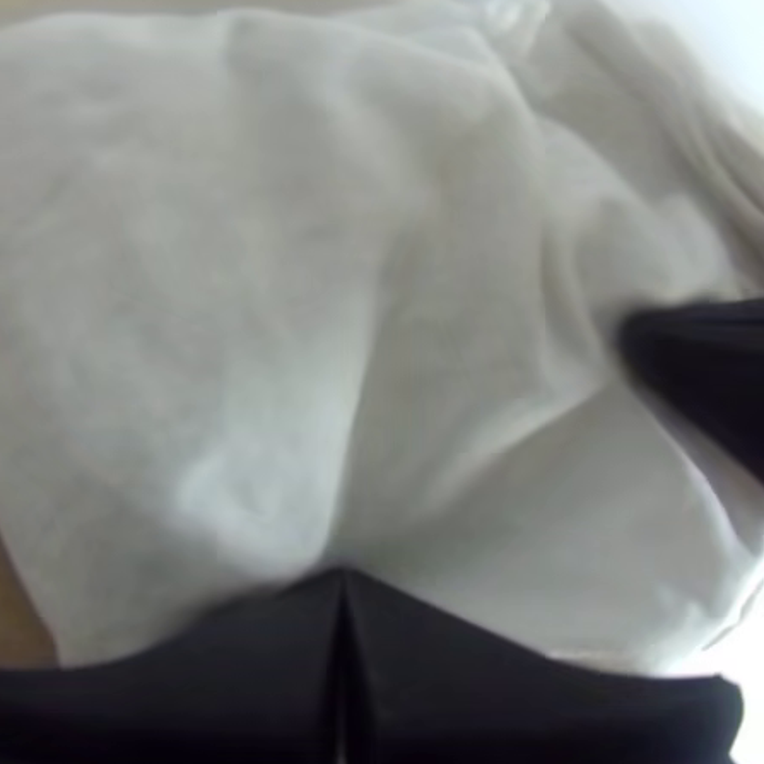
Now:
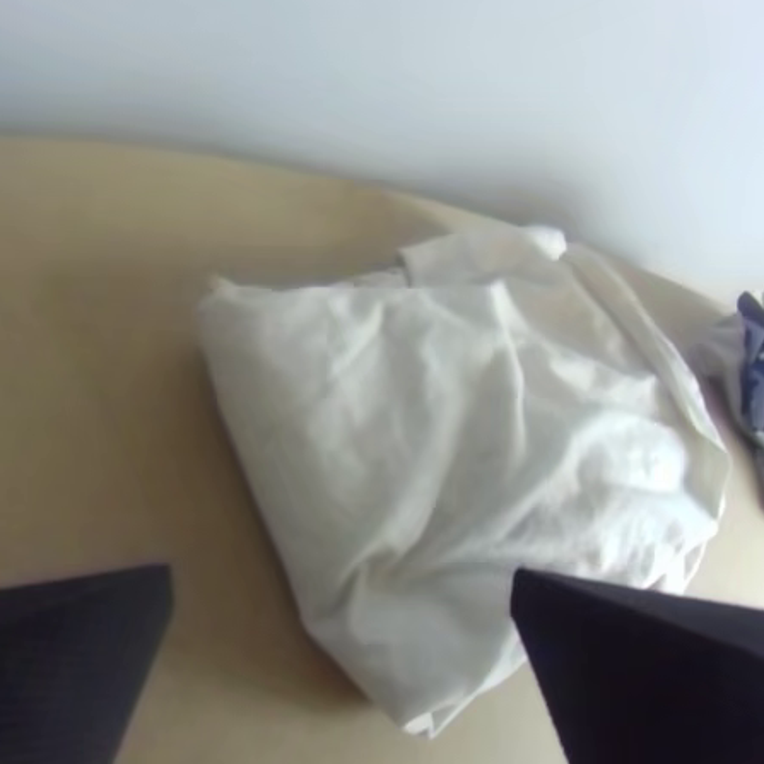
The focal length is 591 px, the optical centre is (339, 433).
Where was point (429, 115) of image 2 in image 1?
out of view
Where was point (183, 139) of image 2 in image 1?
out of view
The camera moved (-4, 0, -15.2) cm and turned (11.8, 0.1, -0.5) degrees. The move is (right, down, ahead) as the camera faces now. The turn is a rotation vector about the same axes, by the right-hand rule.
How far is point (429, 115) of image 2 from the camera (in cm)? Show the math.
Same point in image 1: out of view, so can't triangulate
Depth by eye ≈ 50.1 cm
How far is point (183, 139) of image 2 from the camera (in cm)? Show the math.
Same point in image 1: out of view, so can't triangulate
Depth by eye ≈ 46.4 cm
